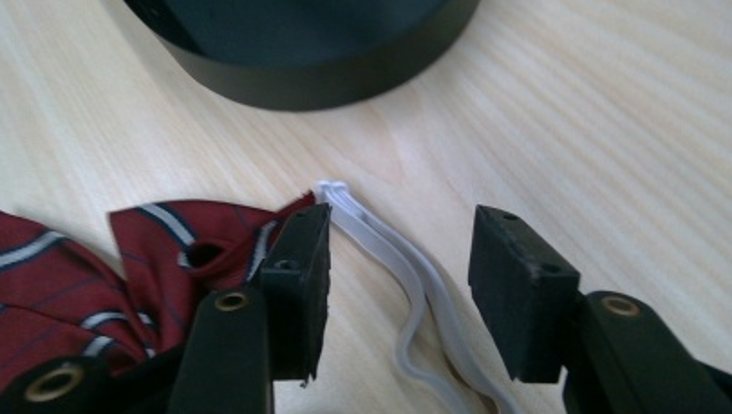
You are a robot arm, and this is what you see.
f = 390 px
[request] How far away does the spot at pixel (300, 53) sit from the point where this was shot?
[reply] ~16 centimeters.
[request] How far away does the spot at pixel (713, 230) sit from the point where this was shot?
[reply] ~13 centimeters.
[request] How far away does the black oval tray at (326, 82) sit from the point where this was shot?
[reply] ~14 centimeters.
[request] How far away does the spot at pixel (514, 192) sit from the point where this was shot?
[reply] ~14 centimeters.
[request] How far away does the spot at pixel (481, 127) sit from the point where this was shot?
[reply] ~15 centimeters.
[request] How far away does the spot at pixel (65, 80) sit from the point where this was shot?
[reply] ~17 centimeters.
